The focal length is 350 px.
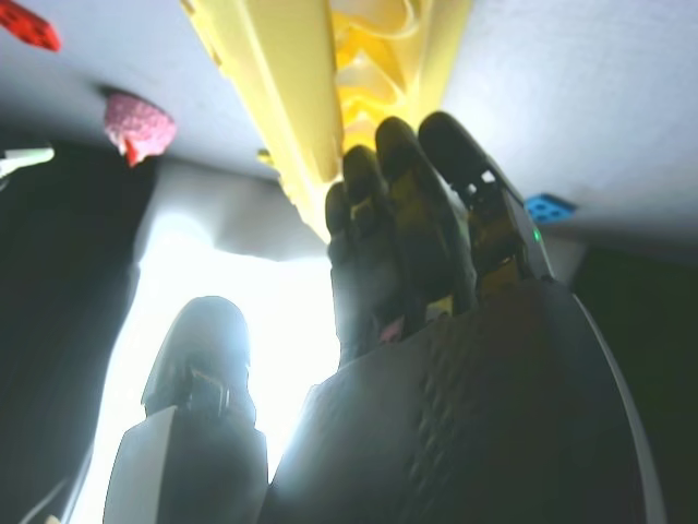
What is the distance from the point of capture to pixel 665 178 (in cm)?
26.2

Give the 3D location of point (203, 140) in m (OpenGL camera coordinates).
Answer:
(-0.187, 0.148, -0.397)

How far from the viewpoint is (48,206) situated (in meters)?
0.490

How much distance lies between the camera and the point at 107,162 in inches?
19.95

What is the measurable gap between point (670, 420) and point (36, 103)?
81.3 centimetres

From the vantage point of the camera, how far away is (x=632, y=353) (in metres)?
0.418

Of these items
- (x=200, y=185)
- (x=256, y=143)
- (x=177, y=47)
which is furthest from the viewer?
(x=200, y=185)

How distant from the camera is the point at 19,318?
454mm

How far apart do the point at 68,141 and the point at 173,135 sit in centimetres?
22.5

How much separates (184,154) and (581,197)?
459 mm

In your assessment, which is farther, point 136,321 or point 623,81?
point 136,321

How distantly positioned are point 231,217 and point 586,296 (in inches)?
18.26

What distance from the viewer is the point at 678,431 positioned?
1.289ft

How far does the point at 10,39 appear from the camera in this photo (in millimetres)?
284

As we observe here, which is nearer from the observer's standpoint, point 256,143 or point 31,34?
point 31,34

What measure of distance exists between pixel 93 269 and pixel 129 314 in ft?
0.284

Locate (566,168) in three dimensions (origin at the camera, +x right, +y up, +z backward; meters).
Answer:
(0.159, 0.084, -0.286)

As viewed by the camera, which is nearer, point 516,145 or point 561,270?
point 516,145

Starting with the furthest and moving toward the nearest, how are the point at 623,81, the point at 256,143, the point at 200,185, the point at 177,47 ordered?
the point at 200,185
the point at 256,143
the point at 177,47
the point at 623,81

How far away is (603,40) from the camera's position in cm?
17.1

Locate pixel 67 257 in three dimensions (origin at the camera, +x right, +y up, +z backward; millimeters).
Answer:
(-414, 21, -478)

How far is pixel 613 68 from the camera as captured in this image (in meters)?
0.185
